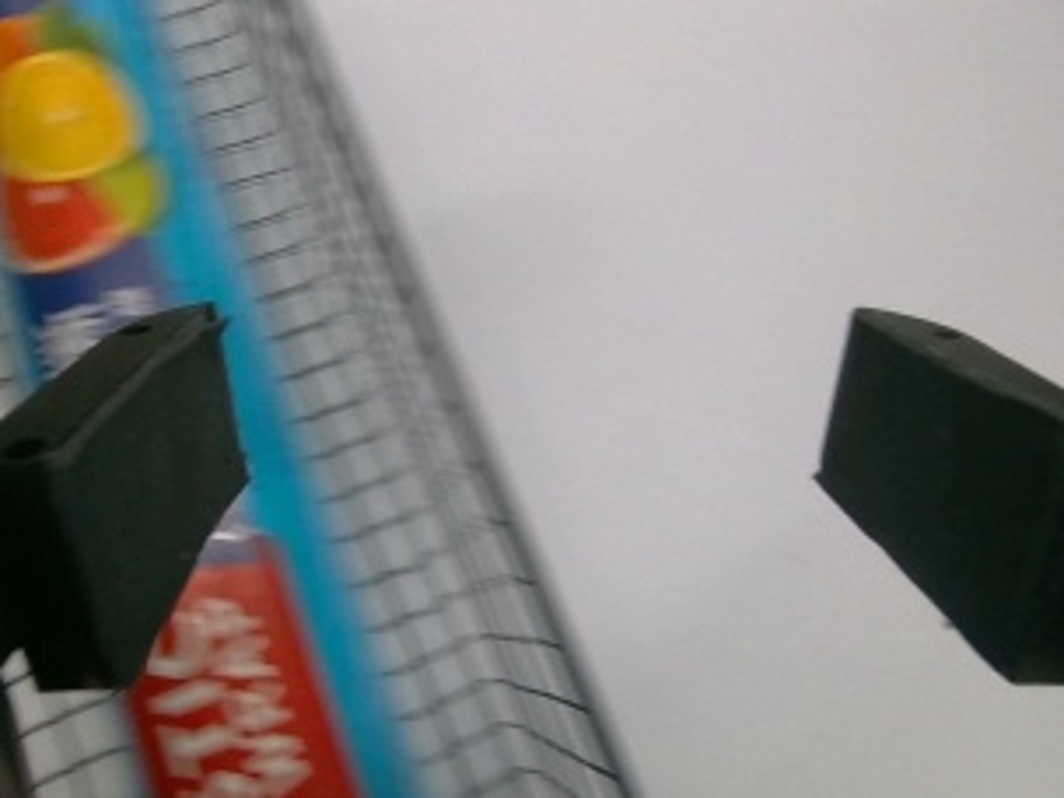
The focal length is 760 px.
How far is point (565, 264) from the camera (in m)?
0.253
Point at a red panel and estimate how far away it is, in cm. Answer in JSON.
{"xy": [229, 698], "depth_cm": 14.5}
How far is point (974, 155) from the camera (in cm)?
30.3
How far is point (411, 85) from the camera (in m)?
0.255
